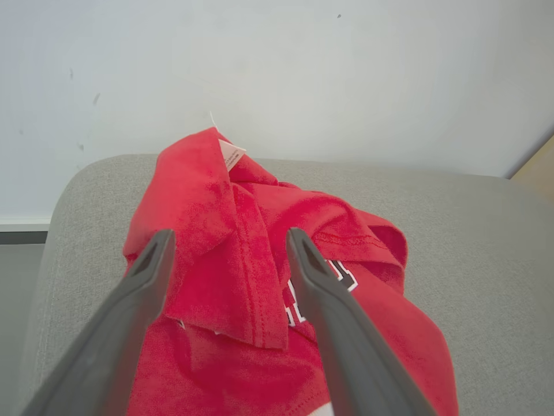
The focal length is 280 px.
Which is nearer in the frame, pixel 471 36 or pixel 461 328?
pixel 461 328

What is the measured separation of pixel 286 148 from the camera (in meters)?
0.588

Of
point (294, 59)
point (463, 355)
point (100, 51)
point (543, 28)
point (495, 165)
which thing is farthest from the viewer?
point (495, 165)

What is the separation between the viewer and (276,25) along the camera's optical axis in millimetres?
439

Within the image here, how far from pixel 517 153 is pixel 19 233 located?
1.163 metres

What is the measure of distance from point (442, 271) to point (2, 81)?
2.059ft

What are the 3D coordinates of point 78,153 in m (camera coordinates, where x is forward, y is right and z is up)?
(0.469, -0.350, 0.098)

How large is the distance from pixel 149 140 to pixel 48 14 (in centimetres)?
21.3

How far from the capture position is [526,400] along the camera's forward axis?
0.223 m

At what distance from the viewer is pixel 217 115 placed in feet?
1.646

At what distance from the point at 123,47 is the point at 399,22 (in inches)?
16.58

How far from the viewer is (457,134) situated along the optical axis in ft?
2.239

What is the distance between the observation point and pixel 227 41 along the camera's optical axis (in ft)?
1.419

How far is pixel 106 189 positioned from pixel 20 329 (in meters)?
0.367

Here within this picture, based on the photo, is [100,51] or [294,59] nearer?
[100,51]

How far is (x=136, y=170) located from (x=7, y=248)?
0.450 m

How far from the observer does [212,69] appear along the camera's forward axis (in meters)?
0.452

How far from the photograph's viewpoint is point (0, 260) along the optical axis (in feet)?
1.583

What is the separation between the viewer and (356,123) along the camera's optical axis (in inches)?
23.38

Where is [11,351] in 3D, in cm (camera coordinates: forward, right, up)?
(38.8, -43.4, -23.4)

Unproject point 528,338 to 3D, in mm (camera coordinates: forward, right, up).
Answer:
(279, 237, -123)

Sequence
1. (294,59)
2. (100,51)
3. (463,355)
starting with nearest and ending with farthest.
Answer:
(463,355) < (100,51) < (294,59)

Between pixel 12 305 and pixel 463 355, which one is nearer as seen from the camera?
pixel 463 355
